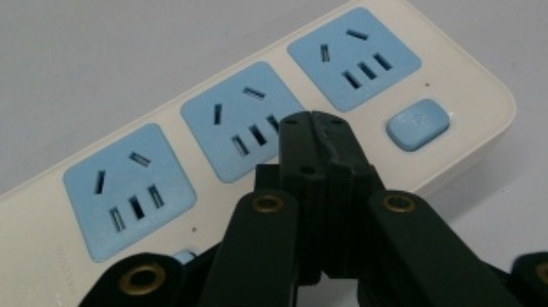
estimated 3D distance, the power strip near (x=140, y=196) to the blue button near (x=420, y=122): 8.6 cm
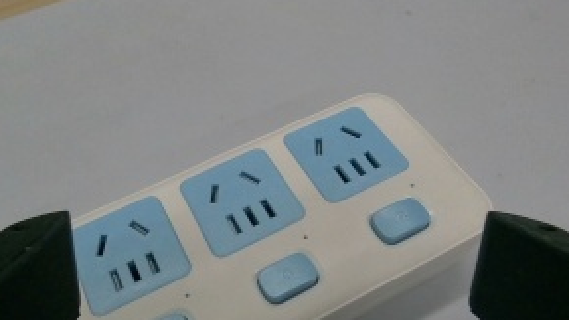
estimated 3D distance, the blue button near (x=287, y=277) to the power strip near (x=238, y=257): 1.7 cm
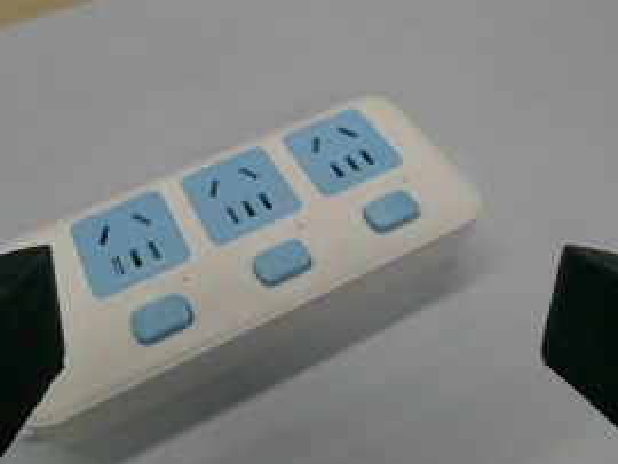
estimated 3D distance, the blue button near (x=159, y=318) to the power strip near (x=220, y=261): 2.7 cm
